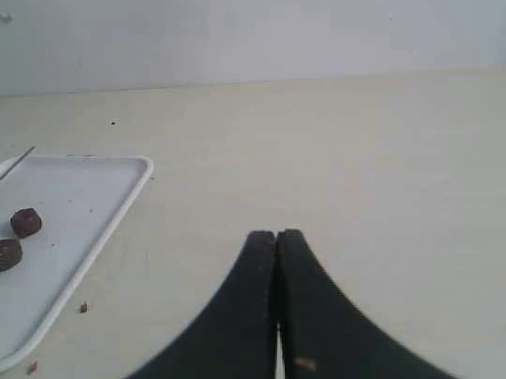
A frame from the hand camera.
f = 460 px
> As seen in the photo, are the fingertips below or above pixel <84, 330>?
Above
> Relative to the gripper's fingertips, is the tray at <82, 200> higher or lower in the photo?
Higher
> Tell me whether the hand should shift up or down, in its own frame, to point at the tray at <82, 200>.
down
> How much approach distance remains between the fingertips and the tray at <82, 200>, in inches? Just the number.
12.4
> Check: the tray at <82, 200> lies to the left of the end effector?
Yes
